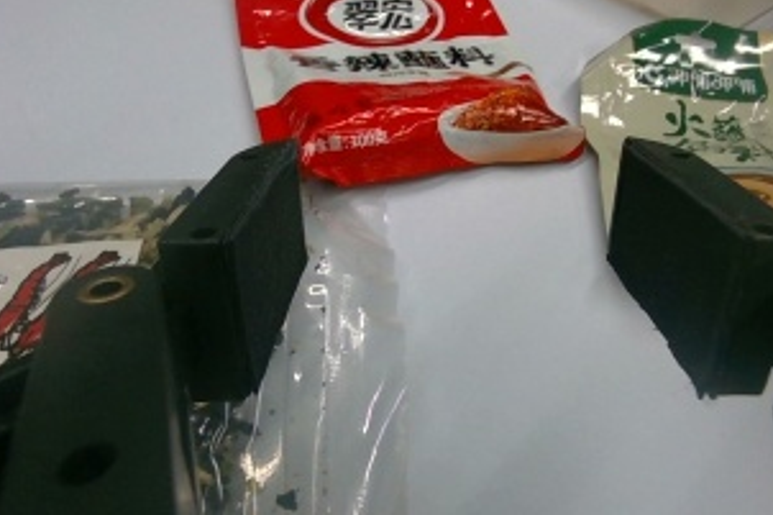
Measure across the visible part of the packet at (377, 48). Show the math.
Actual size ~ 15.3 cm
Edges: (245, 65), (504, 33)
Size in the image = sqrt((504 - 245)**2 + (65 - 33)**2) = 261 px
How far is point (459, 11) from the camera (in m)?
0.35
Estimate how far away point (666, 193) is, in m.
0.09
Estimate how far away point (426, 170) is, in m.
0.24
